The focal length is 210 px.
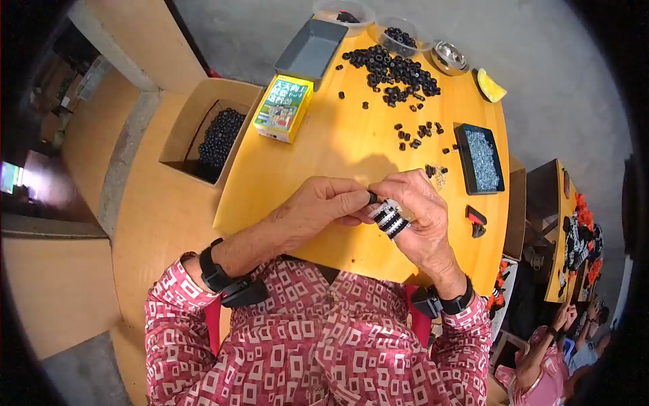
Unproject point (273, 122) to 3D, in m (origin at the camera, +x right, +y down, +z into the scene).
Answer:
(-0.071, -0.124, 0.288)

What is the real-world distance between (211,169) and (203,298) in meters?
0.700

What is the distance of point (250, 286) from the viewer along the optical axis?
24.4 centimetres

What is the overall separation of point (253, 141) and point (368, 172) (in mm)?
197

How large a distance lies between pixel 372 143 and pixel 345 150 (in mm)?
50

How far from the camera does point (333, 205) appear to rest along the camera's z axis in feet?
0.716

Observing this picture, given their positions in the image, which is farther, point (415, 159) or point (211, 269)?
point (415, 159)

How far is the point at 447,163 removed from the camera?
1.136 ft

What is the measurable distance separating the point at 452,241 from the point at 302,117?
0.350 metres

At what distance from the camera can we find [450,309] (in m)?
0.237

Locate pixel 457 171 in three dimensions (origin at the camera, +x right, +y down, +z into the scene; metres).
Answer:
(0.273, -0.069, 0.346)

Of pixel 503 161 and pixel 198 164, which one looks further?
pixel 198 164

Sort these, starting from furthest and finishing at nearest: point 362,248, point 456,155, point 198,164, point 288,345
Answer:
point 198,164 > point 456,155 > point 362,248 > point 288,345

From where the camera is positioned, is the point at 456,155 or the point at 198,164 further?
the point at 198,164

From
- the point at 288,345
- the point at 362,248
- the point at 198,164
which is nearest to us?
the point at 288,345

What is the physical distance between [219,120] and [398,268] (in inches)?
34.18

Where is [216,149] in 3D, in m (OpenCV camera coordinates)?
(-0.437, -0.238, 0.775)

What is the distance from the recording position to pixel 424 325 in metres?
0.311

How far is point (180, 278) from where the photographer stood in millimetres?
208

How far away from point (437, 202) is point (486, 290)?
331 millimetres

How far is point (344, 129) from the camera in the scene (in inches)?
13.30

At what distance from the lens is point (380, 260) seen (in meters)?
0.320

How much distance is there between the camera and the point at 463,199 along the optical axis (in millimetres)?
340
